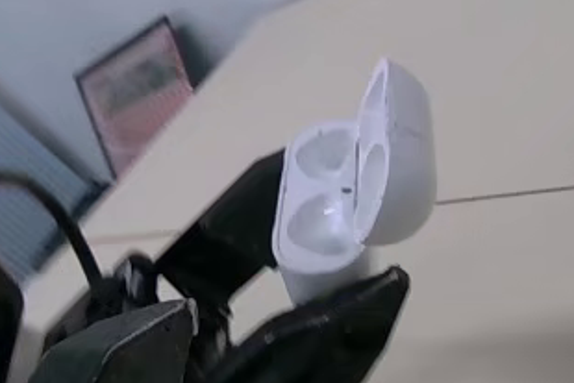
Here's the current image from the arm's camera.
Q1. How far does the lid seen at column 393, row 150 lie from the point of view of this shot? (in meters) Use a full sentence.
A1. Relative to the camera, the lid seen at column 393, row 150 sits at a depth of 0.152 m.

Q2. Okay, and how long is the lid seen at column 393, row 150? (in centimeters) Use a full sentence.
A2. A ruler laid along the lid seen at column 393, row 150 would read about 4.1 cm.

